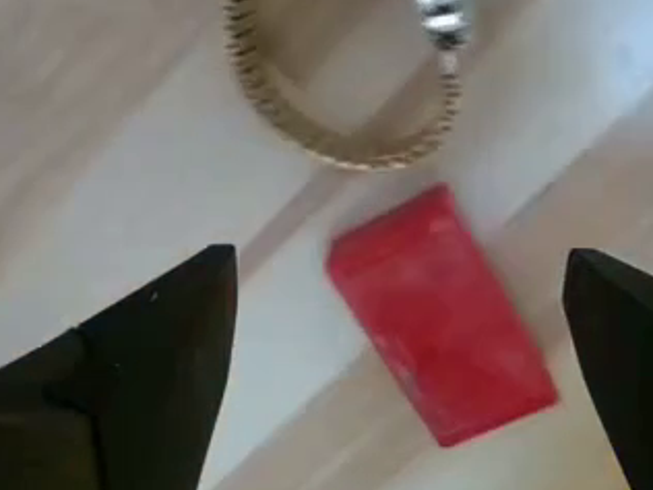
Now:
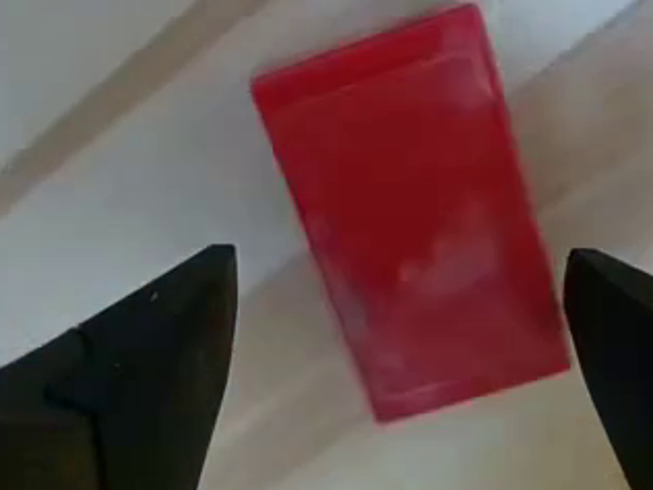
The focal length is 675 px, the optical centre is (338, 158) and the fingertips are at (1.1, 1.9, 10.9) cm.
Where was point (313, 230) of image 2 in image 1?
[376, 341]
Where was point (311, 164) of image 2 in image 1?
[364, 307]
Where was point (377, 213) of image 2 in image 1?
[410, 332]
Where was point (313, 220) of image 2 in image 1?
[374, 334]
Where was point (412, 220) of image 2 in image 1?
[431, 333]
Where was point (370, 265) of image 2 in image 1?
[412, 362]
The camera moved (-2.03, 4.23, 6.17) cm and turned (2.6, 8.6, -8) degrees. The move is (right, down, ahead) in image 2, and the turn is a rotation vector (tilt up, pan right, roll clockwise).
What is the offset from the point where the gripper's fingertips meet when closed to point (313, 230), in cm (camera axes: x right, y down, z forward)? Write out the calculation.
Same point in image 1: (376, 341)
Lens distortion: small
Without the rotation = (376, 341) rotated by (-2.6, -8.6, 8) degrees = (246, 372)
Shift in y = 372 - 230 = 142 px
Pixels from centre = 372 - 158 = 214 px
Depth = (focal length * move down - pixels from centre * move ahead) / shift = (675 * 4.23 - 214 * 6.17) / 142 = (2855.25 - 1320.38) / 142 = 1534.87 / 142 = 10.8 cm
Right of the camera = (x - centre x) * depth / focal length = (313 - 338) * 10.8 / 675 = -0.4 cm
Down from the camera = (y - centre y) * depth / focal length = (230 - 158) * 10.8 / 675 = 1.2 cm
From the fingertips = (right, down, depth) - fingertips = (-0.4, 1.2, 10.8) - (1.1, 1.9, 10.9) = (-1.5, -0.7, -0.1) cm
Would the fingertips close on that exact spot? yes
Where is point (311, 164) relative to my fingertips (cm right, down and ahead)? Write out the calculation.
Same point in image 1: (364, 307)
Lens distortion: small
Without the rotation = (364, 307) rotated by (-2.6, -8.6, 8) degrees = (239, 336)
Shift in y = 336 - 164 = 172 px
Pixels from centre = 336 - 158 = 178 px
Depth = (focal length * move down - pixels from centre * move ahead) / shift = (675 * 4.23 - 178 * 6.17) / 172 = (2855.25 - 1098.26) / 172 = 1756.99 / 172 = 10.2 cm
Right of the camera = (x - centre x) * depth / focal length = (311 - 338) * 10.2 / 675 = -0.4 cm
Down from the camera = (y - centre y) * depth / focal length = (164 - 158) * 10.2 / 675 = 0.1 cm
From the fingertips = (right, down, depth) - fingertips = (-0.4, 0.1, 10.2) - (1.1, 1.9, 10.9) = (-1.5, -1.8, -0.7) cm
Would the fingertips close on that exact spot? no
